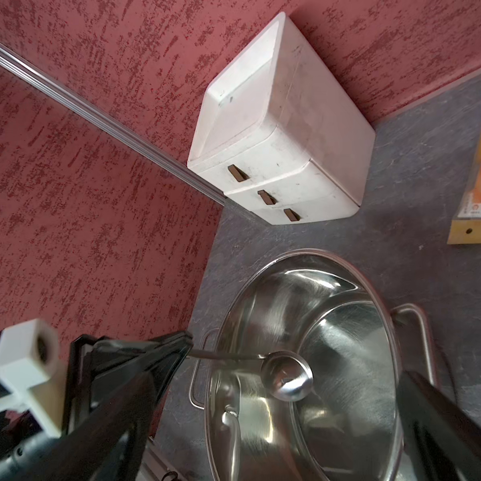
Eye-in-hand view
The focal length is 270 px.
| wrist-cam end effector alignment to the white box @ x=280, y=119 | 0.009 m to the right; 0.054 m up. |
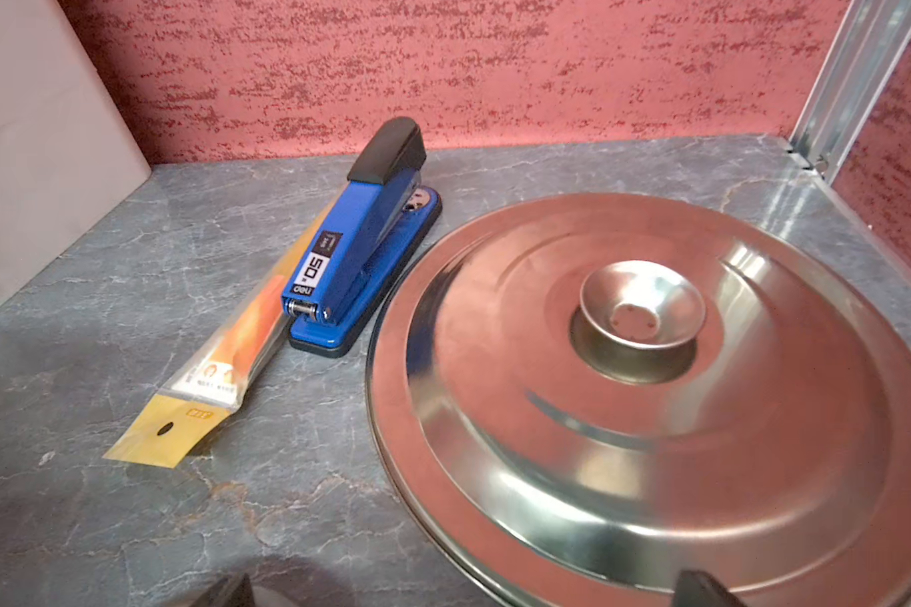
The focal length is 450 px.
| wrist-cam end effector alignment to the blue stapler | 0.046 m to the left; 0.034 m up. |
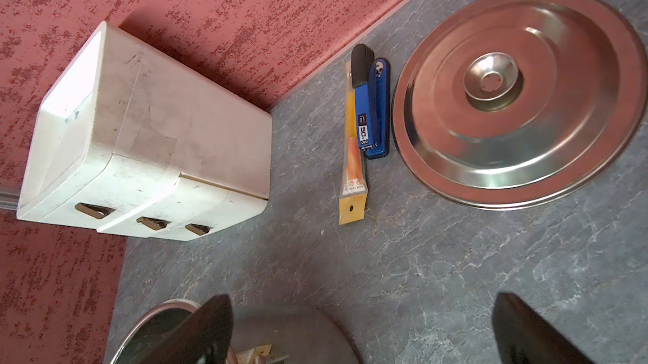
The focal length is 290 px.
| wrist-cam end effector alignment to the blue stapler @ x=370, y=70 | 0.013 m to the right; 0.001 m up. |
